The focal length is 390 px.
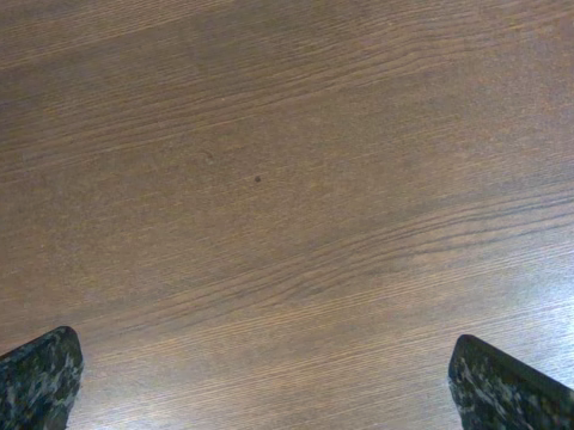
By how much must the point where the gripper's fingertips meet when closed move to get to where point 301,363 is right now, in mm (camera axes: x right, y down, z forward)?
(18, 101, 256)

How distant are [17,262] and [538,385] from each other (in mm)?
411

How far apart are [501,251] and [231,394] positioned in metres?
0.28

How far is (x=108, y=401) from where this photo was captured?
0.35 meters

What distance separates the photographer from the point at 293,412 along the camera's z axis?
1.150 ft

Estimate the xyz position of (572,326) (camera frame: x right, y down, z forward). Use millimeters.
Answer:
(252, 99, 349)

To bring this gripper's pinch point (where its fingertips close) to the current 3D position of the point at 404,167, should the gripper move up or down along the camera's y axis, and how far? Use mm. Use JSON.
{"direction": "up", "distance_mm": 76}

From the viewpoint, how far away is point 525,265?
0.35 metres

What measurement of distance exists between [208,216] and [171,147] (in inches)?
2.84

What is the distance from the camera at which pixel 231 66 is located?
0.35 m

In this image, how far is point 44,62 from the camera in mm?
354

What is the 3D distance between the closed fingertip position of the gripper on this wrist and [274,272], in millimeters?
257

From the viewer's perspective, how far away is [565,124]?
35.0cm

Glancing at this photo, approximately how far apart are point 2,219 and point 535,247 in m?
0.49

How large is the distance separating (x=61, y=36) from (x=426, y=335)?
0.43 m

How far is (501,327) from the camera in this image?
13.76 inches

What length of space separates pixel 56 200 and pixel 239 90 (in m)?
0.20

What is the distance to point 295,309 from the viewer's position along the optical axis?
35.1cm

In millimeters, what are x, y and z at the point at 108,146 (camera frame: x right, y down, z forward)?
(-166, -64, 353)

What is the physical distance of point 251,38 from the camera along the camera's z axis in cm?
35.2

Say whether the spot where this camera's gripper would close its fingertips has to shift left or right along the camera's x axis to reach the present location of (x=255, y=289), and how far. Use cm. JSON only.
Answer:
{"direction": "left", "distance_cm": 2.5}

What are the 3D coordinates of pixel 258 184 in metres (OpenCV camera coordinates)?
(-0.026, -0.028, 0.352)
